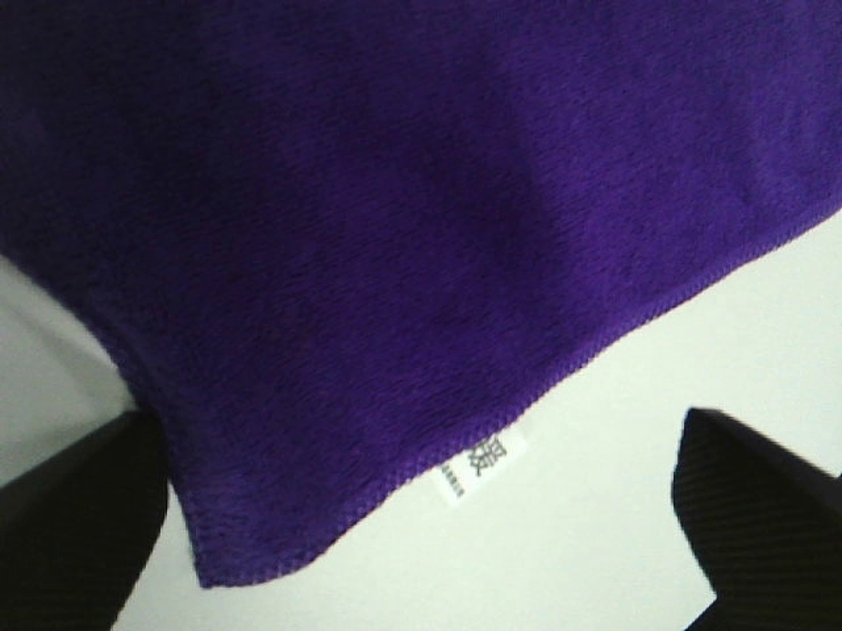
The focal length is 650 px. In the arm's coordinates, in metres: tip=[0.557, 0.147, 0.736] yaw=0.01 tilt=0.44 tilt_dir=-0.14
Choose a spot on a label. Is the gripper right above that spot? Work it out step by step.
Label: at (480, 463)
Spot straight below the gripper: (389, 416)
Error right in the image: about 0.025 m
Error up in the image: about -0.022 m
Image right, in the arm's axes = (cos(yaw), sin(yaw)) = (cos(0.01), sin(0.01)) = (1.000, 0.010)
Image up, in the arm's axes = (-sin(yaw), cos(yaw)) = (-0.010, 1.000)
Move = error right * image right + error up * image up = 0.025 * (1.000, 0.010) + (-0.022) * (-0.010, 1.000) = (0.025, -0.022) m
New position = tip + move = (0.557, 0.147) + (0.025, -0.022) = (0.582, 0.125) m
Length of the move = sqrt(0.025^2 + (-0.022)^2) = 0.033 m
Lined up (within 0.02 m)? 0.033 >= 0.02, so no
